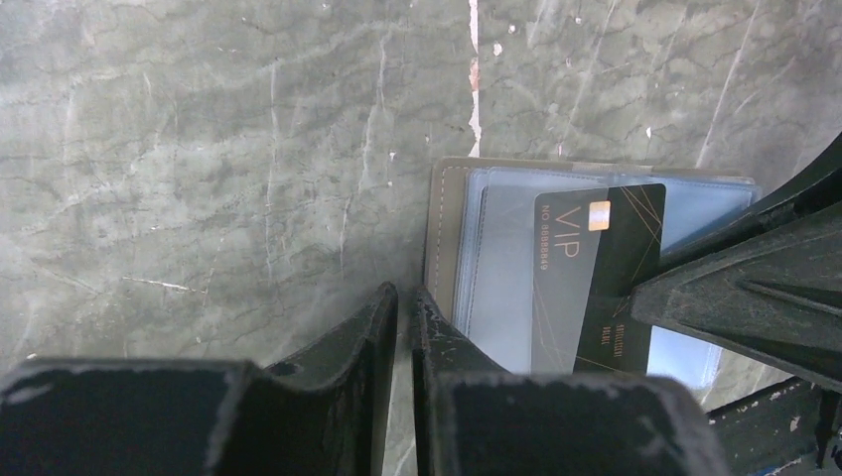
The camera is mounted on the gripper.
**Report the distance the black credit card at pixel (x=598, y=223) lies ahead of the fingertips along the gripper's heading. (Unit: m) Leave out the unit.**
0.026

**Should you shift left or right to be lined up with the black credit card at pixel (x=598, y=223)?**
right

